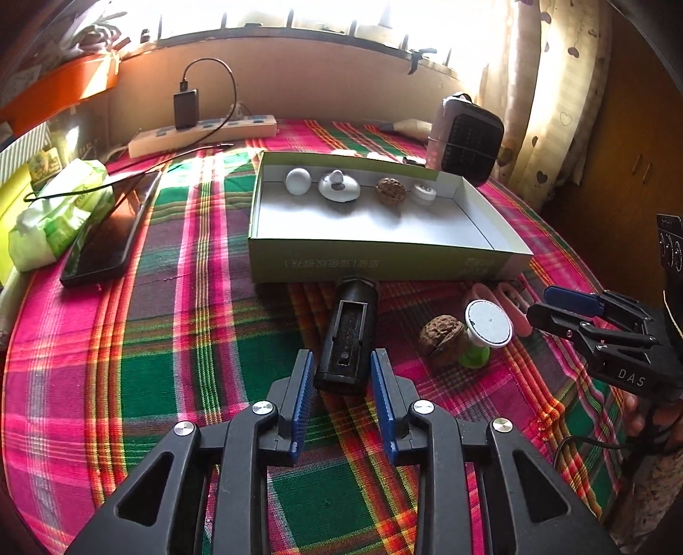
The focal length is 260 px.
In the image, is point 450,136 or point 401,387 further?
point 450,136

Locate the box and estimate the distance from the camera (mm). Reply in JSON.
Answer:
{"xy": [384, 256], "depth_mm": 163}

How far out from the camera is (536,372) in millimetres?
153

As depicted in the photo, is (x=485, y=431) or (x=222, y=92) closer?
(x=485, y=431)

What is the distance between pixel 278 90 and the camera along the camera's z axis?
0.43 meters

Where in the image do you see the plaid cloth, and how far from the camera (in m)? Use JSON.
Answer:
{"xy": [171, 342], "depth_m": 0.126}

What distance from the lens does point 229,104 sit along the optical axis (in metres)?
0.41

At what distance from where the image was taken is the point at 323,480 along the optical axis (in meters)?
0.10

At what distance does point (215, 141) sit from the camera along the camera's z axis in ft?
1.08

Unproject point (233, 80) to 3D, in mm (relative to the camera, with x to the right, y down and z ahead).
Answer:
(-216, -420, 370)

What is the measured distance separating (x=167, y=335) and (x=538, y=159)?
3.530ft

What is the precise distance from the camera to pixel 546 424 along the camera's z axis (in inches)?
4.85

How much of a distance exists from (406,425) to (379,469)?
0.170 feet

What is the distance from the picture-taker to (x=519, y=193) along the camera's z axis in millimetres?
799

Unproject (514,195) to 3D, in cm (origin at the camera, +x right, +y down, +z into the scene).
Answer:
(35.0, -19.0, 42.2)

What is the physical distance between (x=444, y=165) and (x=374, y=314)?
0.29 metres

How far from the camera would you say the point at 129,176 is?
0.21m

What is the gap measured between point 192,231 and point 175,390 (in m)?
0.13

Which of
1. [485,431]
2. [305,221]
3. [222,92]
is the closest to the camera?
[485,431]

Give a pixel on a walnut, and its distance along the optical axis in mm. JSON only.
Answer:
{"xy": [442, 340], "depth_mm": 136}
